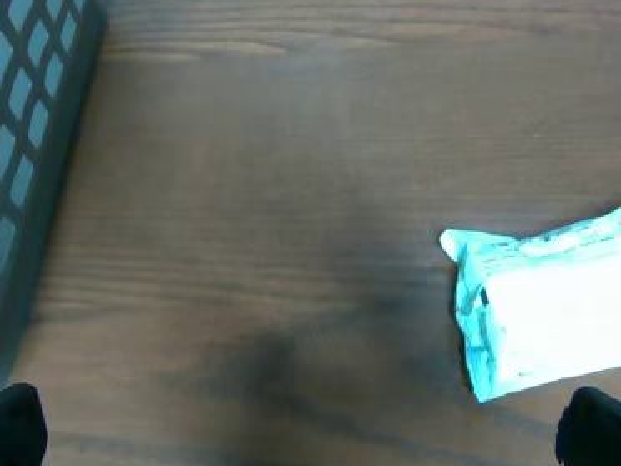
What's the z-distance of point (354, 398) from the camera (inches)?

10 in

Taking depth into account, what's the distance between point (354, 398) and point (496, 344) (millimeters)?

68 mm

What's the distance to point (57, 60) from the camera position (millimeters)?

300 mm

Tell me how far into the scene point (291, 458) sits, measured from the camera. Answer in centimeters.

24 cm

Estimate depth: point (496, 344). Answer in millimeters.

240 mm

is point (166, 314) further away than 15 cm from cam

Yes

